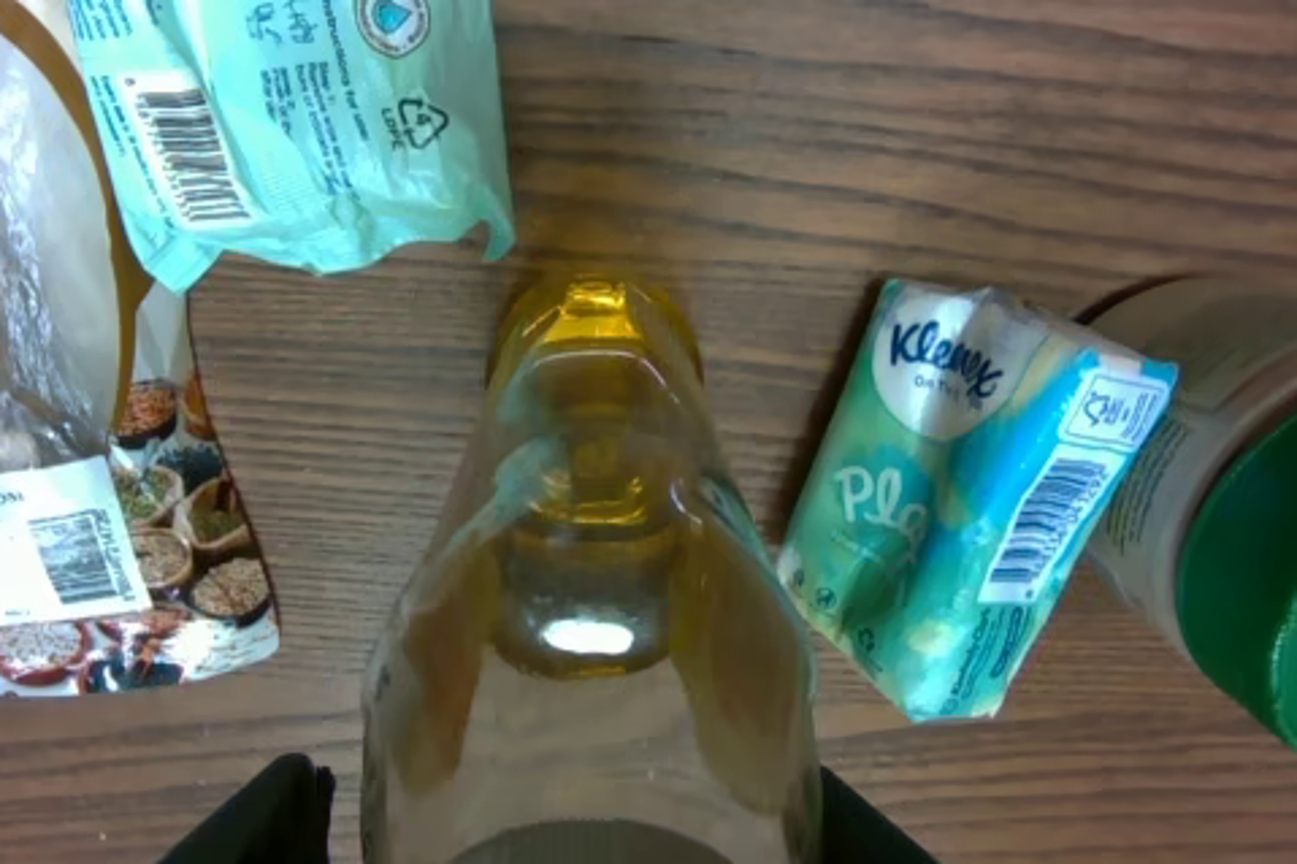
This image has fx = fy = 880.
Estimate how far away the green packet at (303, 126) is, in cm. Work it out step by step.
Real span ≈ 7.1 cm
Edges: (105, 147), (498, 106)
Span in the image = √((498 − 105)² + (147 − 106)²) = 395 px
Distance = focal length × real span / span in the image = 880 × 7.1 / 395 = 15.8 cm
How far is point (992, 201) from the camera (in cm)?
17.9
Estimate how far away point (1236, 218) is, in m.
0.180
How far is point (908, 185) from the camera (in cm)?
17.8
